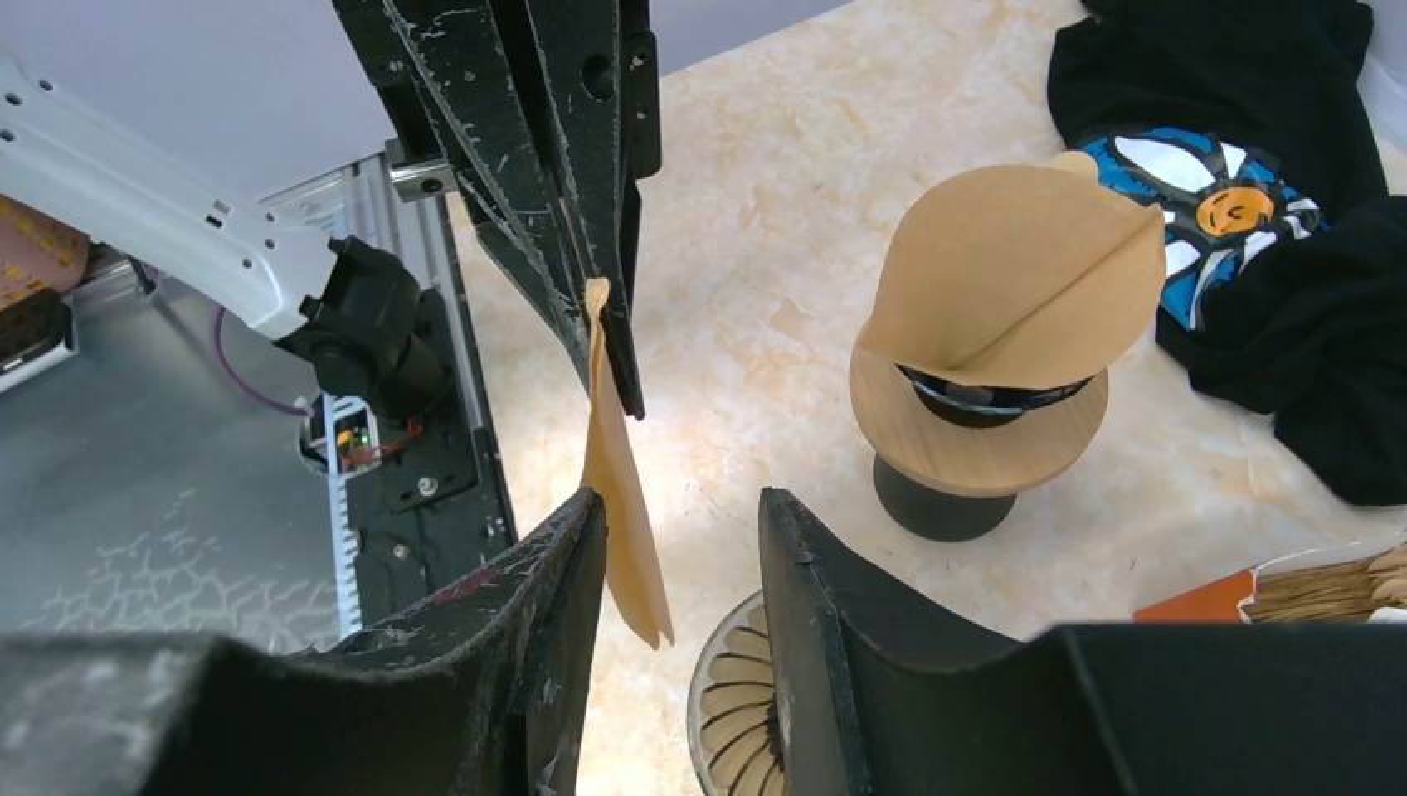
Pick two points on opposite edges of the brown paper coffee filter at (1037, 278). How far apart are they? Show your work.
True size: about 9.7 cm
Edge pixels: (897, 232), (1152, 316)
Apparent size = sqrt((1152 - 897)^2 + (316 - 232)^2) = 268 px
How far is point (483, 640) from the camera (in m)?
0.073
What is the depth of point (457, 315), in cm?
61.7
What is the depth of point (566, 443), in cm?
54.2
